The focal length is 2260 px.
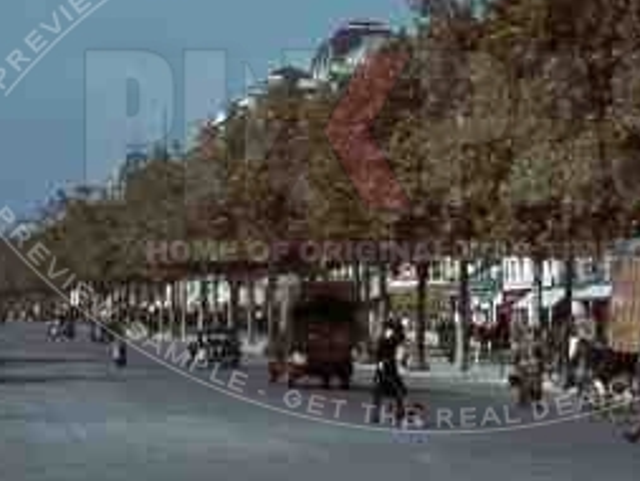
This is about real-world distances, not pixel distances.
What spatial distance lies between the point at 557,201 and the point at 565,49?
23.3 feet

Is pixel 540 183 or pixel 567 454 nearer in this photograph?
pixel 567 454

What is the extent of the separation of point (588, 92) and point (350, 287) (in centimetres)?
1230

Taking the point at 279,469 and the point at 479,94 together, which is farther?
the point at 479,94

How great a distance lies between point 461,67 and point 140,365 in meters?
18.6

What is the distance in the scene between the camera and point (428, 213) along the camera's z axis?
7324 centimetres

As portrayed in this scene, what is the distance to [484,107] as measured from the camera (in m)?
61.0

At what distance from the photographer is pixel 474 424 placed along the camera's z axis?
134 ft

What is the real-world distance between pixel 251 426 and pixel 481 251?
111 feet

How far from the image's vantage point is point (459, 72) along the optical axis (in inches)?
2572

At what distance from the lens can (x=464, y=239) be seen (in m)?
70.9

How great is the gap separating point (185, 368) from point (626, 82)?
101ft

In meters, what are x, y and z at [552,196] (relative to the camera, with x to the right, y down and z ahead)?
(5.69, -1.08, 55.01)

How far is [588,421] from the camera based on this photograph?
141 feet

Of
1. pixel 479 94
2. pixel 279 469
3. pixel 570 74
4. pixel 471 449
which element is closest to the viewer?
pixel 279 469

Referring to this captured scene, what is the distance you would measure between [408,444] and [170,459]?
5306 millimetres

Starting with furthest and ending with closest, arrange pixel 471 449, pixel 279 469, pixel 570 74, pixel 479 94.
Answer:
1. pixel 479 94
2. pixel 570 74
3. pixel 471 449
4. pixel 279 469

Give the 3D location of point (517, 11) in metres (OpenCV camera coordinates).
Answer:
(4.59, -5.33, 52.30)

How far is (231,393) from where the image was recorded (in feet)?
181

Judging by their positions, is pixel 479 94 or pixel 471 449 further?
pixel 479 94

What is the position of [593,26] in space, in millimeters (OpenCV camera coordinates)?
(5982, -4681, 49159)

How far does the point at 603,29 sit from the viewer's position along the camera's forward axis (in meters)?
48.9

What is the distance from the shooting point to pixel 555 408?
48.7 m
